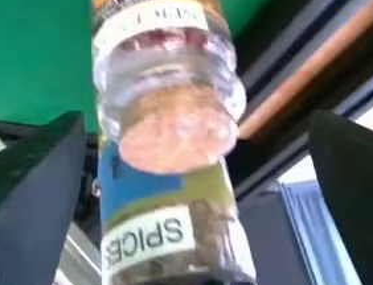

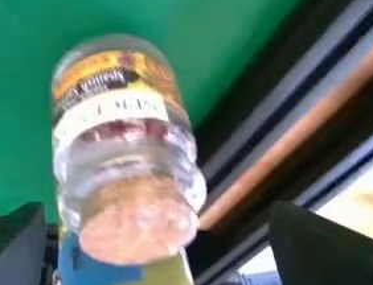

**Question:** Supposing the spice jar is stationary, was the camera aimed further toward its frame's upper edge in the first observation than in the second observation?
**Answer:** no

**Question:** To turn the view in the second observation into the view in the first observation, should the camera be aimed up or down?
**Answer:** down

